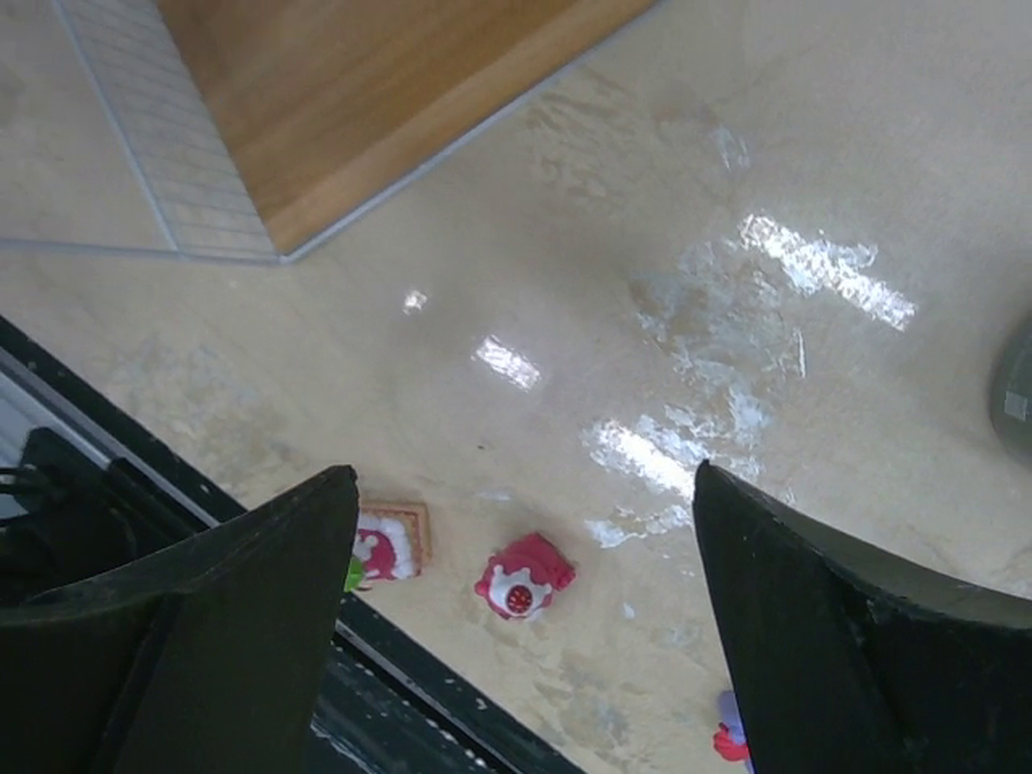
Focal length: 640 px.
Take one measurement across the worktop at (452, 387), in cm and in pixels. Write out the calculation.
Actual span ≈ 55.3 cm
Endpoints: (97, 387), (987, 387)
Apparent span = 987 − 97 = 890 px
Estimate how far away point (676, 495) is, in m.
0.342
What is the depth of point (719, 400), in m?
0.327
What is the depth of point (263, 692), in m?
0.095
